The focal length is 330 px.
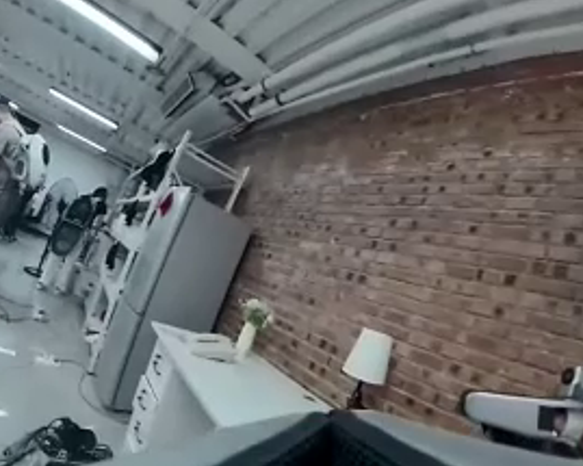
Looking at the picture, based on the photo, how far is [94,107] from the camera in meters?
4.815

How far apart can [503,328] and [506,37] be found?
1.272m

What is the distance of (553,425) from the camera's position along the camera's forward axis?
0.183 m

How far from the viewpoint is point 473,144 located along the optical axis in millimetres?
1302

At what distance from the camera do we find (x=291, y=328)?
170.8 cm

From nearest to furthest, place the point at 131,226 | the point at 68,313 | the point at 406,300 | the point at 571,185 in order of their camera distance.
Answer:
the point at 571,185, the point at 406,300, the point at 131,226, the point at 68,313

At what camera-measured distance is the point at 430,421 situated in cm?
96.6

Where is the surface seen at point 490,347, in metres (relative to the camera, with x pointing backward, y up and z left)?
(-0.925, -0.380, -0.657)

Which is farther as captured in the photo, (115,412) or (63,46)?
(63,46)

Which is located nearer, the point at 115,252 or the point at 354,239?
the point at 354,239

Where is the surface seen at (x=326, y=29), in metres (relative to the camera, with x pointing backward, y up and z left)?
(-2.157, 1.473, -0.221)

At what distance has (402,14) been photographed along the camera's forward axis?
1.359 metres

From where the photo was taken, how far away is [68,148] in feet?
15.659

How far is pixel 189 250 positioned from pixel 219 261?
0.742 ft

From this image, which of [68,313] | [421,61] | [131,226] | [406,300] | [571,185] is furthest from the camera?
[68,313]

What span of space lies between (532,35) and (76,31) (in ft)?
14.680

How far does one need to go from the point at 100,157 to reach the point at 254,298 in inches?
177.19

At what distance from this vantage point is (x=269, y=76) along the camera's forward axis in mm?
2330

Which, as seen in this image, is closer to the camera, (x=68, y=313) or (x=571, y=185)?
(x=571, y=185)

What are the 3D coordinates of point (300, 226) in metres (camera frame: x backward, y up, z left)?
(-2.032, 0.042, -0.053)

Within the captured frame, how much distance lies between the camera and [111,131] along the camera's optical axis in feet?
16.233

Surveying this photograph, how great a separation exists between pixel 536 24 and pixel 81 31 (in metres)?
4.383

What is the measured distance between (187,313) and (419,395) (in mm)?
1550
